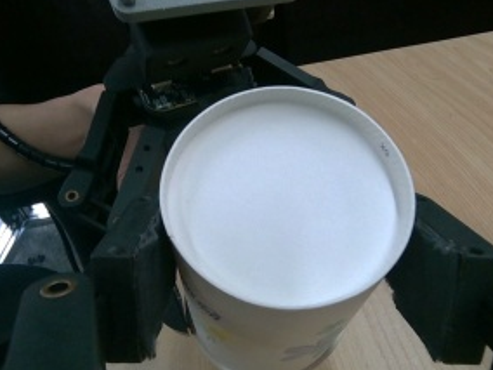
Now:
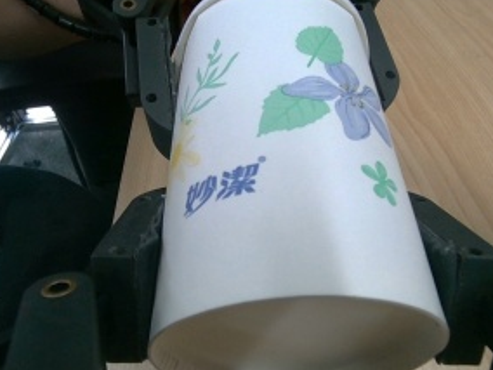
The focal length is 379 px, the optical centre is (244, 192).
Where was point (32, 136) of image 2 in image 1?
[36, 231]
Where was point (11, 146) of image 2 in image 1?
[16, 243]
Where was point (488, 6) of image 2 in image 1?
[453, 69]
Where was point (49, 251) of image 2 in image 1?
hidden
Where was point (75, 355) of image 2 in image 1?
on the gripper
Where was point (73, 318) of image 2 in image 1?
on the gripper
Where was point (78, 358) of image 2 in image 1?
on the gripper
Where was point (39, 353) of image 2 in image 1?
on the gripper
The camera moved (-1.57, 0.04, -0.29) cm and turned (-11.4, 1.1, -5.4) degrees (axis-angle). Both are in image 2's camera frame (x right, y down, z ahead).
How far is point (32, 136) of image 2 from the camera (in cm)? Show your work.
In image 1: (36, 231)
Lens distortion: small
Corrected for the turn = (36, 231) rotated by (11.4, -1.1, 5.4) degrees = (26, 135)
Disparity in x = 26 - 32 = -6 px, too small to triangulate
Depth ≈ 137.2 cm
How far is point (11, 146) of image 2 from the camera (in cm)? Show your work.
In image 1: (16, 243)
Lens distortion: small
Corrected for the turn = (16, 243) rotated by (11.4, -1.1, 5.4) degrees = (6, 145)
Disparity in x = 6 - 11 = -5 px, too small to triangulate
Depth ≈ 134.3 cm
